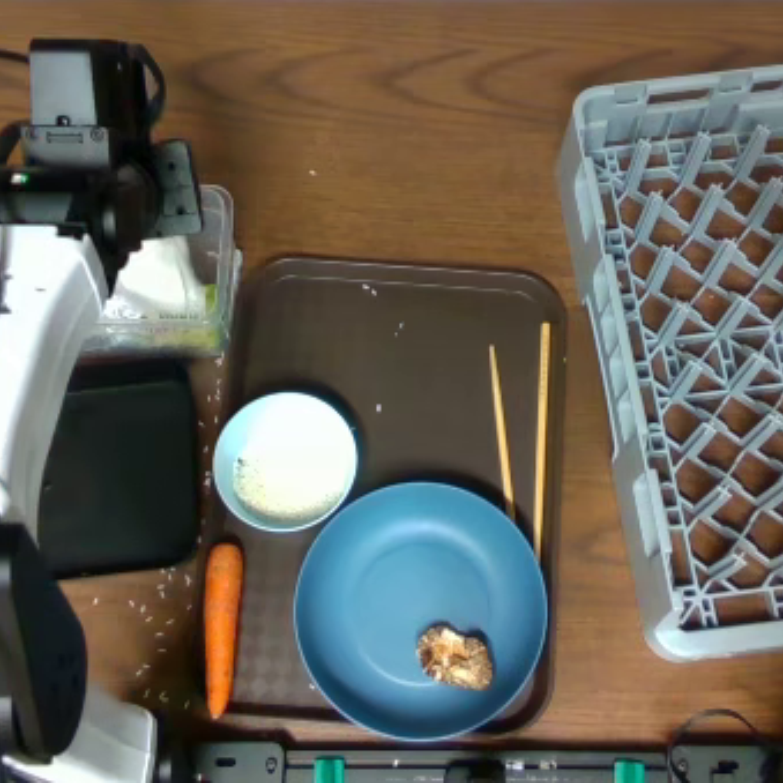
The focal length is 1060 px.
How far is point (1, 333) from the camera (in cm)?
50.1
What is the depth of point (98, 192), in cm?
56.5
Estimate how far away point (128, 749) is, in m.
0.656
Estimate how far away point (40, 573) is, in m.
0.452
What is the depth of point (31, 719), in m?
0.448
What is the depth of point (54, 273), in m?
0.529
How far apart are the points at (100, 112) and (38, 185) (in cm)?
7.5
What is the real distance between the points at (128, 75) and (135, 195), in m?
0.080
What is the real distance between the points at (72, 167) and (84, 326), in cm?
11.2
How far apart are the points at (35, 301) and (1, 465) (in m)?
0.095
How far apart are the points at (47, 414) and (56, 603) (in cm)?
9.5
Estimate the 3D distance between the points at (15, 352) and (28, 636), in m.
0.135
